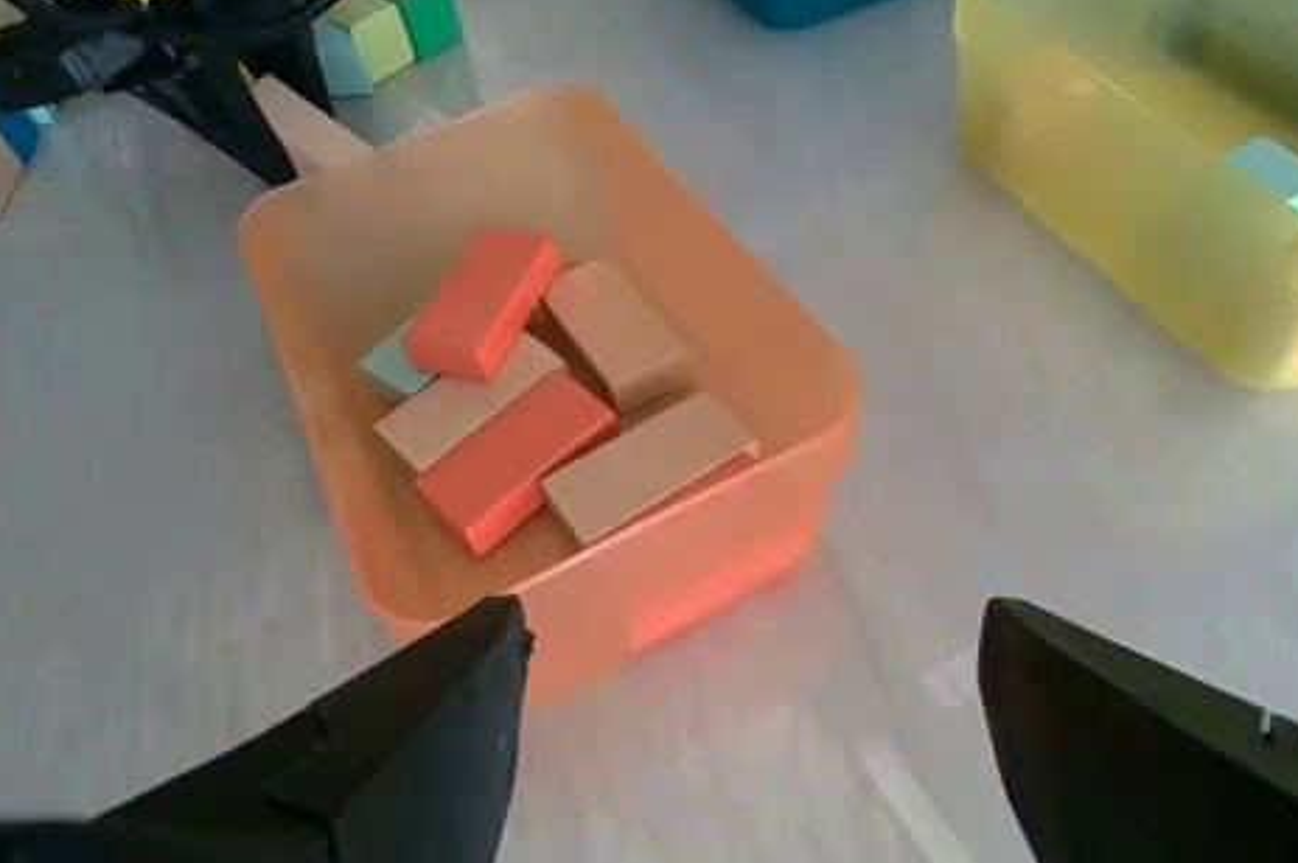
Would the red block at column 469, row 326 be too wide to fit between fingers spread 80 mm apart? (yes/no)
No.
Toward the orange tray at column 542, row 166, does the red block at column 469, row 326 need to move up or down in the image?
up
